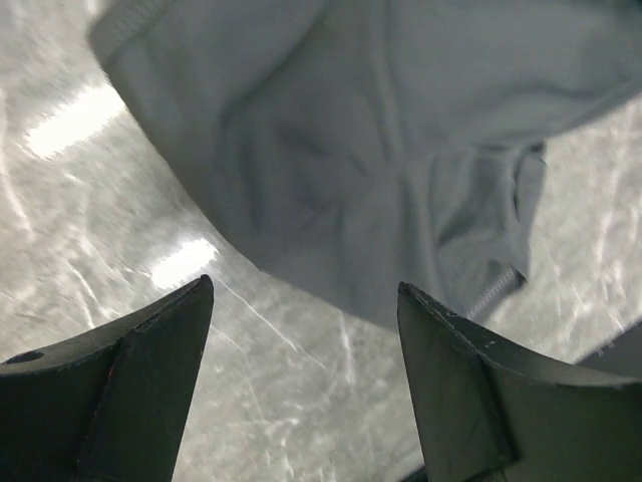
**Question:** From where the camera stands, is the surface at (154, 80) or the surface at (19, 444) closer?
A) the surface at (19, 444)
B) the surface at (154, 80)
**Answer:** A

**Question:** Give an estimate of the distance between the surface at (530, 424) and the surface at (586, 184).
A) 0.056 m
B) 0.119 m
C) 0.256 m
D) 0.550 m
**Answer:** C

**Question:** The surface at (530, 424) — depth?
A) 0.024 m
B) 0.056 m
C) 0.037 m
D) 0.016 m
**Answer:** B

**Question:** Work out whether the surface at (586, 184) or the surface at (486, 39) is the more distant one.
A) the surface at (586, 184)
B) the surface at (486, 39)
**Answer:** A

